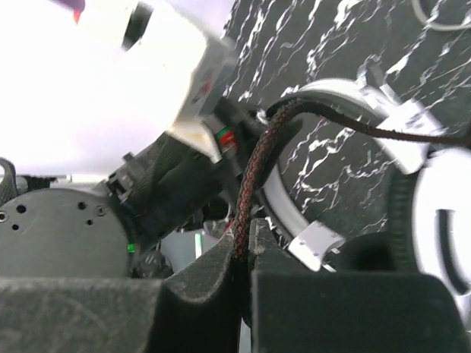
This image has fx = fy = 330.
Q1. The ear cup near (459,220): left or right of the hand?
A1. right

